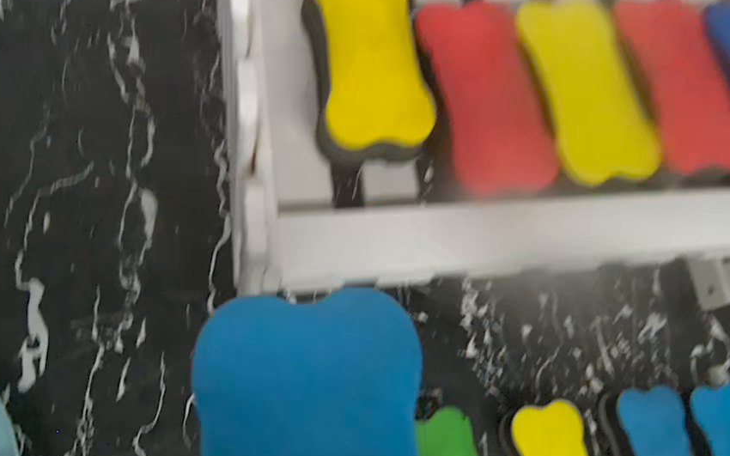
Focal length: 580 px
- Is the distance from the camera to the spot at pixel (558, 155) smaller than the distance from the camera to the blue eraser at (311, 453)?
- Nope.
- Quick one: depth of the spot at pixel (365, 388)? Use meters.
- 0.091 m.
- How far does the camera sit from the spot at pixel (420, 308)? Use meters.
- 0.329 m.
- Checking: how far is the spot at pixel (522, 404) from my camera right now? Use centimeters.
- 32.4 cm.
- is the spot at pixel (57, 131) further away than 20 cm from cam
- Yep.
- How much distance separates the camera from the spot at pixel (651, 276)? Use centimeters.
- 36.8 cm.
